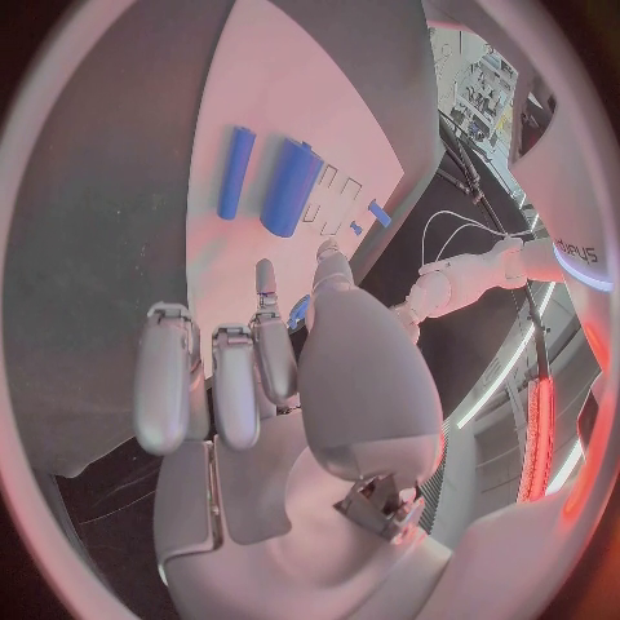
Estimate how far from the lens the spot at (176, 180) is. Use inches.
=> I'd say 3.1 inches.
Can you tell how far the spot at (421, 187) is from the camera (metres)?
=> The camera is 0.488 metres from the spot at (421, 187).
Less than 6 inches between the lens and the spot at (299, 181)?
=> Yes
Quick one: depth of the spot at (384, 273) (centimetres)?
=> Depth: 75.3 centimetres.
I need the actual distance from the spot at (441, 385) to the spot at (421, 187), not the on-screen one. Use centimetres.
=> It comes to 86.4 centimetres.
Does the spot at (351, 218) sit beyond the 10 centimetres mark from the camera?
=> Yes
